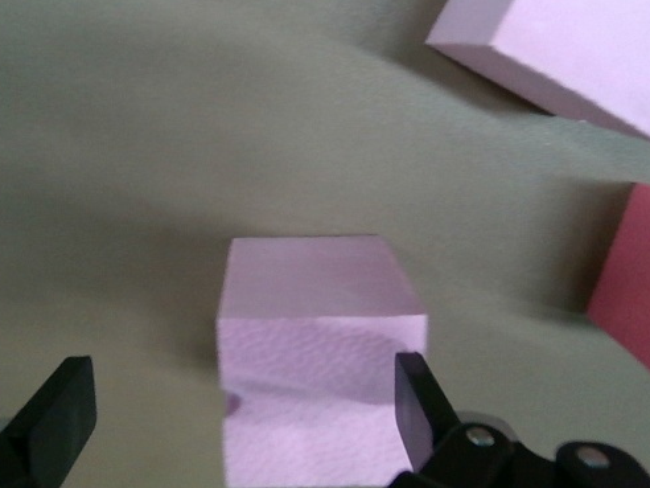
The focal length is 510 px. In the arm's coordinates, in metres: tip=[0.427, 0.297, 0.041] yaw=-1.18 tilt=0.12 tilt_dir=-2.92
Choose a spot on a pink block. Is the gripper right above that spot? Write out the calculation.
Pink block: at (308, 343)
Spot straight below the gripper: (245, 360)
Gap right in the picture ≈ 0.019 m
Gap up in the picture ≈ 0.019 m
Picture right, in the arm's axes = (cos(yaw), sin(yaw)) = (cos(-1.18), sin(-1.18)) = (0.381, -0.925)
Picture up, in the arm's axes = (-sin(yaw), cos(yaw)) = (0.925, 0.381)
Move = gap right × picture right + gap up × picture up = 0.019 × (0.381, -0.925) + 0.019 × (0.925, 0.381) = (0.025, -0.010) m
Target = tip + move = (0.427, 0.297) + (0.025, -0.010) = (0.452, 0.287) m
Distance to move = √(0.025² + (-0.010)²) = 0.027 m
Lined up (within 0.02 m)? 0.027 ≥ 0.02, so no
